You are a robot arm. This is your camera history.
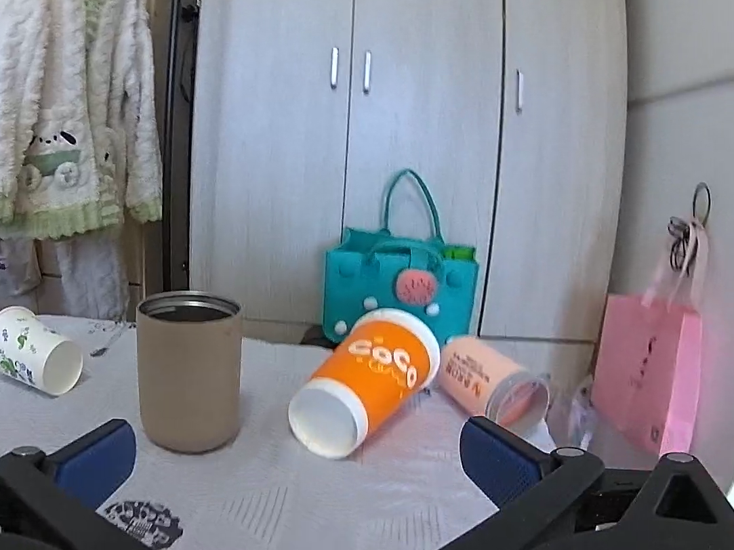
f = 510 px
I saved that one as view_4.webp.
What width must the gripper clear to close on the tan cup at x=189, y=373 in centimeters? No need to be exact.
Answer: 7 cm
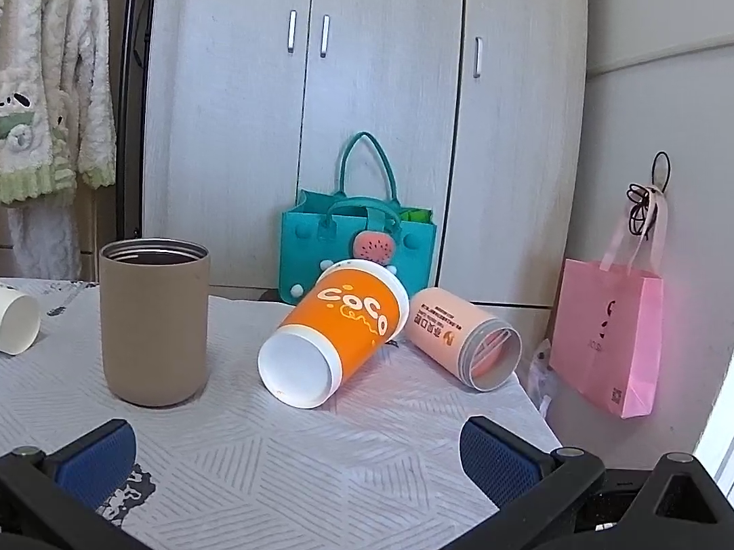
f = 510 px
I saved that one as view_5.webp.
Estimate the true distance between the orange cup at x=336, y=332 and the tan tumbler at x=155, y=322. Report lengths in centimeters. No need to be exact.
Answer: 12 cm
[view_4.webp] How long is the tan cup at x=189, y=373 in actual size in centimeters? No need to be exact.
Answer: 12 cm
